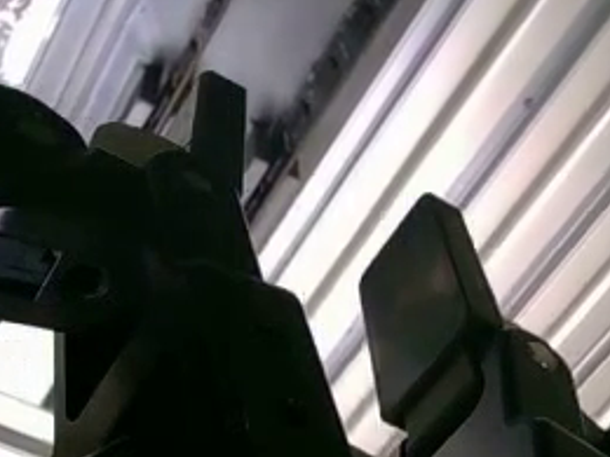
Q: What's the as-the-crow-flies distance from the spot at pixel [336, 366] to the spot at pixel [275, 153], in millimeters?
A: Approx. 100 millimeters
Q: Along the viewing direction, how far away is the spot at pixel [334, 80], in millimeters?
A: Approx. 265 millimeters
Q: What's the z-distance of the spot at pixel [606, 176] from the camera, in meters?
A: Approx. 0.297 meters
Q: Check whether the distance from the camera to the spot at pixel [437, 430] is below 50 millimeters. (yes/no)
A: No
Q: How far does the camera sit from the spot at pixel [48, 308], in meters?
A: Approx. 0.101 meters
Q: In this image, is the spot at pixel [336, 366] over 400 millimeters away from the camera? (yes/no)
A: No
